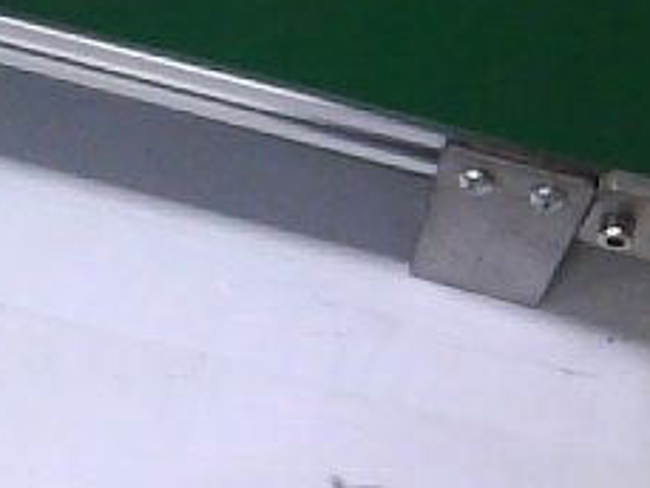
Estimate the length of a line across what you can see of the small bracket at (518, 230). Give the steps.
Real span ≈ 3.3 cm
Edge pixels: (429, 206), (569, 244)
Span in pixels = √((569 - 429)² + (244 - 206)²) = 145 px
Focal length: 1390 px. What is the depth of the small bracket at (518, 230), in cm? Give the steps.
Depth = focal length × real span / span in pixels = 1390 × 3.3 / 145 = 31.6 cm
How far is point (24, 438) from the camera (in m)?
0.334
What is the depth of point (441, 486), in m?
0.334
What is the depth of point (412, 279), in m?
0.356
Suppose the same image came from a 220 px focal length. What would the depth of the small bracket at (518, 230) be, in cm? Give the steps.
Depth = focal length × real span / span in pixels = 220 × 3.3 / 145 = 5.0 cm
